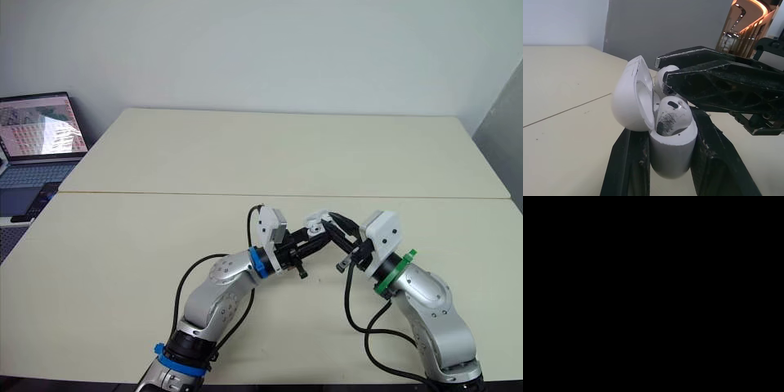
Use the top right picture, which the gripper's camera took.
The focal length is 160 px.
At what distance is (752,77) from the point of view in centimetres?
7.7

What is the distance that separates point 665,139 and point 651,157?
1.3 centimetres

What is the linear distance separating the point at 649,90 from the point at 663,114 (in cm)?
1.4

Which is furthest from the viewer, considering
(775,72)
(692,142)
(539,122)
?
(539,122)

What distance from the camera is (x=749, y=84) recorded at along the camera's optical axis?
0.07 metres

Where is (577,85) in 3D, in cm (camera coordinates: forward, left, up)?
(35.6, 17.2, 3.0)

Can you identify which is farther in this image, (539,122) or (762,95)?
(539,122)

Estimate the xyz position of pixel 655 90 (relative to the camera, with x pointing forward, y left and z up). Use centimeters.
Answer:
(8.1, 0.0, 0.4)

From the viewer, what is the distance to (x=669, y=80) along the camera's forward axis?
7.5cm

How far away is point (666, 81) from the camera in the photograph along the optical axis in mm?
76

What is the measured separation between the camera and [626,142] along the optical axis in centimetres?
6.1

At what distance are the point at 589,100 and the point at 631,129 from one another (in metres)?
0.27

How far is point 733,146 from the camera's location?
60mm

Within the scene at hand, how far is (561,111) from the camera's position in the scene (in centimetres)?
25.7

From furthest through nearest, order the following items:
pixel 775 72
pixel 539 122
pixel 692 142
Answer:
pixel 539 122 > pixel 775 72 > pixel 692 142

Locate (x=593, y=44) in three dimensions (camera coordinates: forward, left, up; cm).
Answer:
(80.5, 30.5, 27.2)

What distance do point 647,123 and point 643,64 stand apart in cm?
2.8

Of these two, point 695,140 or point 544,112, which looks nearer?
point 695,140

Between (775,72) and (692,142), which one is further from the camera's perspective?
(775,72)

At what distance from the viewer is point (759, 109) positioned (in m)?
0.08

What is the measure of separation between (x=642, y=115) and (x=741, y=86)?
4.9 cm

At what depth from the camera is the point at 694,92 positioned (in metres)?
0.08

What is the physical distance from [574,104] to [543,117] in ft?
0.19
